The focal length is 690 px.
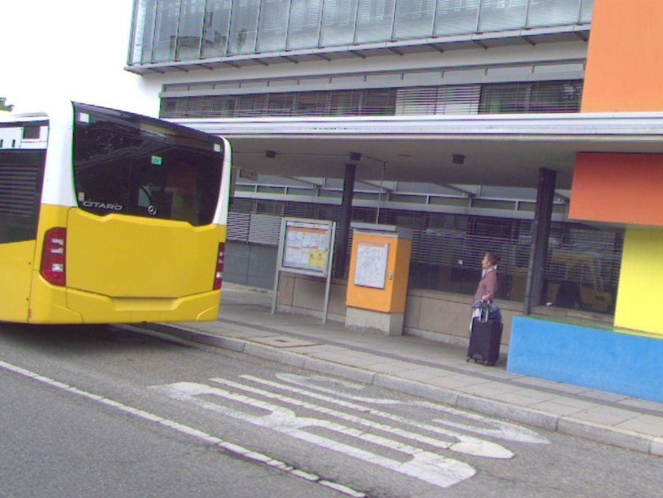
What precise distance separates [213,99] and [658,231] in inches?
713

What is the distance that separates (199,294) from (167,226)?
1.07 m

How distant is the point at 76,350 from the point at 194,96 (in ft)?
54.8

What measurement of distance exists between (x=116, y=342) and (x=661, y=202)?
803 centimetres

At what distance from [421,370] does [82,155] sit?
493 cm

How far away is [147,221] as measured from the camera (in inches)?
385

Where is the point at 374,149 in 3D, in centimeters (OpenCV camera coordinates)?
(79, -169, 1241)

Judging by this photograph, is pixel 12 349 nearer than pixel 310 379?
No

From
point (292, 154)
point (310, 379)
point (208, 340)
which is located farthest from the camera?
point (292, 154)

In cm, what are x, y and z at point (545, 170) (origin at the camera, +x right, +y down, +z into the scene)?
(368, -131, 1162)

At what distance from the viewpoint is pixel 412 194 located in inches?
738

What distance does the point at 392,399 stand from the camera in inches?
320

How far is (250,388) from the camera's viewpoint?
26.9 feet

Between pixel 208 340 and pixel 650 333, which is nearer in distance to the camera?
pixel 650 333

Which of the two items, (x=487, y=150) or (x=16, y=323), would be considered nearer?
(x=16, y=323)

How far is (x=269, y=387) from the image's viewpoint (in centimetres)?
827

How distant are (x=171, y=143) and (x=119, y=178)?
99cm

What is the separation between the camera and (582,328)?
358 inches

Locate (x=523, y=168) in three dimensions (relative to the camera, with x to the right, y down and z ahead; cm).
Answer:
(340, -138, 1199)

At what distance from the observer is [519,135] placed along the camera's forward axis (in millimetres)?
9667

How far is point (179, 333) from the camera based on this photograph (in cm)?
1167

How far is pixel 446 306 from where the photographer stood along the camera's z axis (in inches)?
510

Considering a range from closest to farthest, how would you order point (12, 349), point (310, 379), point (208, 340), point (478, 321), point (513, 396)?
point (513, 396) < point (310, 379) < point (12, 349) < point (478, 321) < point (208, 340)
